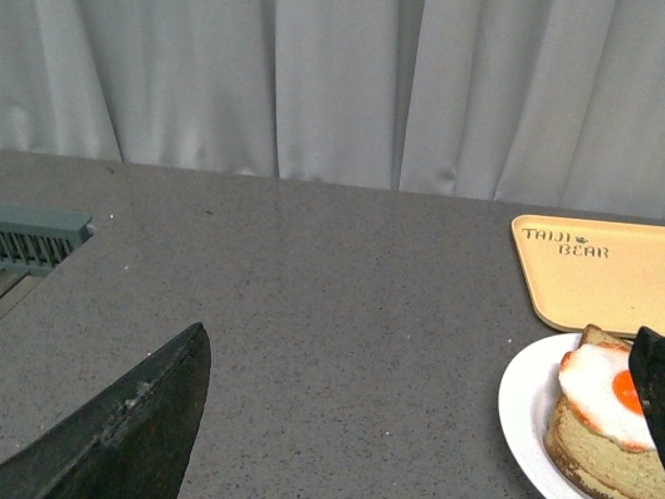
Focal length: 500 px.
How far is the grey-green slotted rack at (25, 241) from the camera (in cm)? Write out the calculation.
Actual size ≈ 8.6 cm
Opposite edges: (24, 271), (31, 207)
Apparent size = √((31 − 24)² + (271 − 207)²) = 64 px
Distance from the camera = focal length × actual size ÷ apparent size = 500 × 8.6 ÷ 64 = 67.2 cm
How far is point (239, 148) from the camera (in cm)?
76.0
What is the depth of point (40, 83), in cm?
75.2
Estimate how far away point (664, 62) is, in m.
0.61
